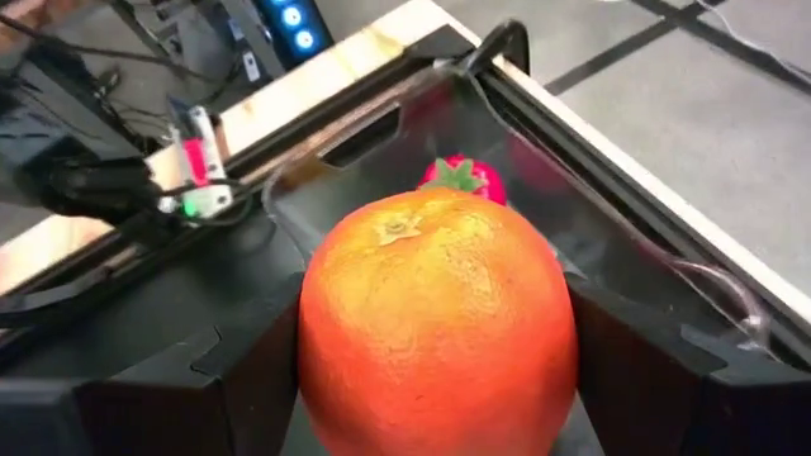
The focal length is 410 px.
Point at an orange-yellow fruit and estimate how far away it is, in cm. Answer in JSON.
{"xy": [437, 341], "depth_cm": 7.3}
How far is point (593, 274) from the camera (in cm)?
30.0
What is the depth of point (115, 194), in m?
0.356
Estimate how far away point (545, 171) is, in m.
0.358
